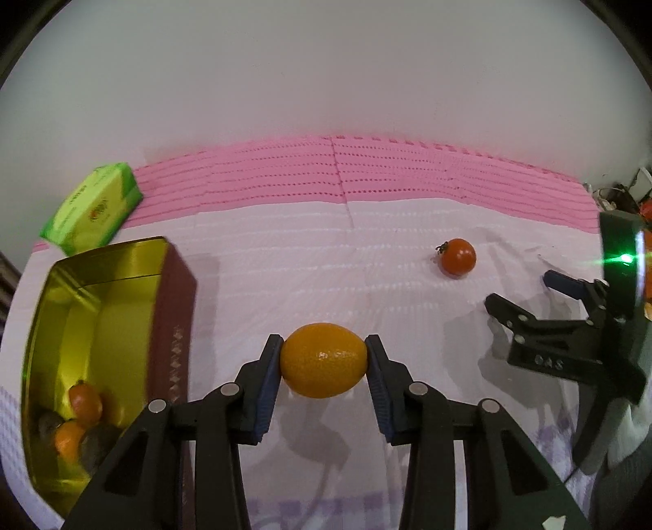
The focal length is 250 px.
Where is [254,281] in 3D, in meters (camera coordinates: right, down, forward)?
(-0.056, 0.003, 0.193)

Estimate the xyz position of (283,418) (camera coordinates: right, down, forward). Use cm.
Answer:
(-2.6, 8.8, 13.8)

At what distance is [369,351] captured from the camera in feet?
0.335

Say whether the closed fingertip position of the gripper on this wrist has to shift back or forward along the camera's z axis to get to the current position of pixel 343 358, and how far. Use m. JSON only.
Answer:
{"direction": "back", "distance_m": 0.032}

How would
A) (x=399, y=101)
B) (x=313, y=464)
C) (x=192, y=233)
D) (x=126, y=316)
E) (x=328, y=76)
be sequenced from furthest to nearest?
(x=399, y=101), (x=328, y=76), (x=192, y=233), (x=126, y=316), (x=313, y=464)

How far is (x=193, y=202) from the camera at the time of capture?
248 millimetres

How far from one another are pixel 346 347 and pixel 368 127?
0.325m

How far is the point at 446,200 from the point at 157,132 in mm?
405

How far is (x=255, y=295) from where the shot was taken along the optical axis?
0.609ft

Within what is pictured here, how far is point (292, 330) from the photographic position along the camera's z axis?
6.76 inches

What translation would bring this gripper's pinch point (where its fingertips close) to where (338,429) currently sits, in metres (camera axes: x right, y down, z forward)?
(0.008, 0.060, 0.005)

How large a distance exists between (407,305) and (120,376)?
239mm

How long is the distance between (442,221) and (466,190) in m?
0.089

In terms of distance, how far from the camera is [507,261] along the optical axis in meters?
0.201

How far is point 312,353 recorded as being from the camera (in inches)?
3.86

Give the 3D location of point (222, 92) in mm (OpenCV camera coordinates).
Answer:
(-135, -243, 243)

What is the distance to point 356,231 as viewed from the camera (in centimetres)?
22.2

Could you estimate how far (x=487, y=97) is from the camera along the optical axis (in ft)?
0.817

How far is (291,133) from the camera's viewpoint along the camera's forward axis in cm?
31.0

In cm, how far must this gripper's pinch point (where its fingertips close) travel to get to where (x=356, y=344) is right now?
3.0

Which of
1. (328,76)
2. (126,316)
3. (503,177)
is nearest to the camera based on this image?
(126,316)

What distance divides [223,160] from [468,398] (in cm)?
37.0

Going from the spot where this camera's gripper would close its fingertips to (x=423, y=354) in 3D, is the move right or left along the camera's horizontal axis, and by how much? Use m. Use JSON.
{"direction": "right", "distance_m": 0.070}

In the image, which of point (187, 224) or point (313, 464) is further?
point (187, 224)

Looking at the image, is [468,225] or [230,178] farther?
[230,178]

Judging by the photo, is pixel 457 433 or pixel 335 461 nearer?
pixel 457 433

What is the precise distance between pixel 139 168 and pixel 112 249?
24.8cm
